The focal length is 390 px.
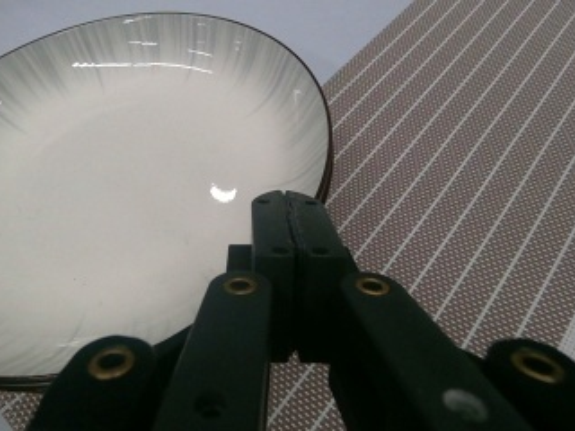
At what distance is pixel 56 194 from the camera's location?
7.04 inches

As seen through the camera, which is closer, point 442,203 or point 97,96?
point 442,203

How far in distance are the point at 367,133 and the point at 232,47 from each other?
0.262 feet

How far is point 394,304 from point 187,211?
0.410 ft

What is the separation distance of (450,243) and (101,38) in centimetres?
19.4

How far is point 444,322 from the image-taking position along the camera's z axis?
15.2 centimetres

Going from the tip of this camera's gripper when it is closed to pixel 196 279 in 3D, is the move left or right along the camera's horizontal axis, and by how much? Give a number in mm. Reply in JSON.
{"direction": "left", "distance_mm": 35}

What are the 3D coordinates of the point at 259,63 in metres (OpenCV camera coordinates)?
(-0.013, -0.070, 0.180)

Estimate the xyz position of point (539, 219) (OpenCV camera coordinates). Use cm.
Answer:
(10.6, 0.2, 17.5)

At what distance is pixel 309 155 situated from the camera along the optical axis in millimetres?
158

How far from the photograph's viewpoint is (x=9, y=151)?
18.6 centimetres

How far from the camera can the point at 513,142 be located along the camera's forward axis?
198 millimetres

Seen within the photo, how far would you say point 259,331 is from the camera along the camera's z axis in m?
0.06

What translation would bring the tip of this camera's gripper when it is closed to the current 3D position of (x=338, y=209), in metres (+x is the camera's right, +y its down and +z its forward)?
(0.024, -0.009, 0.068)

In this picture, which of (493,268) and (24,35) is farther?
(24,35)

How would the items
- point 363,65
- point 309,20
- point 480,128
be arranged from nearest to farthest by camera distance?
point 480,128, point 363,65, point 309,20

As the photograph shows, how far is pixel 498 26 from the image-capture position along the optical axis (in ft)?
0.82

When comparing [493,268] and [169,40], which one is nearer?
[493,268]

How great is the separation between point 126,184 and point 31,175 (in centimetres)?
5.0

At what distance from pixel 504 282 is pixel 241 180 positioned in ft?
0.38

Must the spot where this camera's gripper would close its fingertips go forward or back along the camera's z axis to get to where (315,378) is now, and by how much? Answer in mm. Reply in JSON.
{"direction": "forward", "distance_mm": 28}

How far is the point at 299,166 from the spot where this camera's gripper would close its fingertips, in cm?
5.7

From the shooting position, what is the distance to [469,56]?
235 mm

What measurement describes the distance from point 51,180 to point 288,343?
0.529ft

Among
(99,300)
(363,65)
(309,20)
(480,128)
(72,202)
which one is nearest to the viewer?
(99,300)

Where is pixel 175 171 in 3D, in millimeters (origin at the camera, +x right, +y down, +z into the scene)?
(-55, -21, 186)

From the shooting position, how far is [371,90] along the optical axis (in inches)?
8.78
